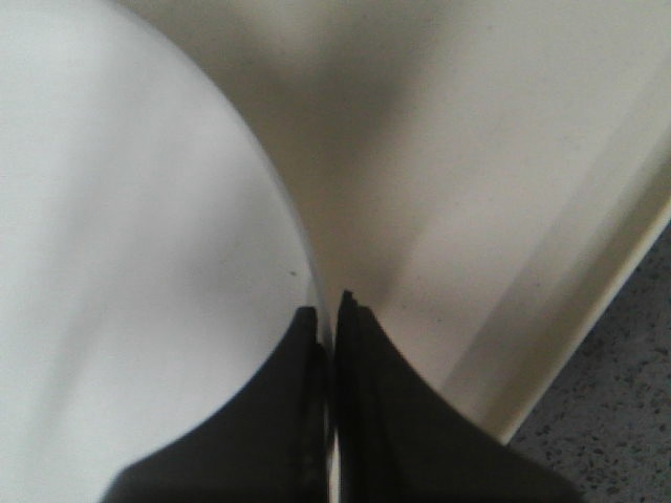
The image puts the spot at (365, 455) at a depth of 3 inches.
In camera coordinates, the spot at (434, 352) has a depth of 6 inches.
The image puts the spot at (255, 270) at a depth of 6 inches.
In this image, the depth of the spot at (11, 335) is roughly 6 inches.
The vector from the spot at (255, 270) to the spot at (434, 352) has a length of 2 inches.
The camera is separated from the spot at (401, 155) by 6 inches.
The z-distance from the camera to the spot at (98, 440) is 6 inches.
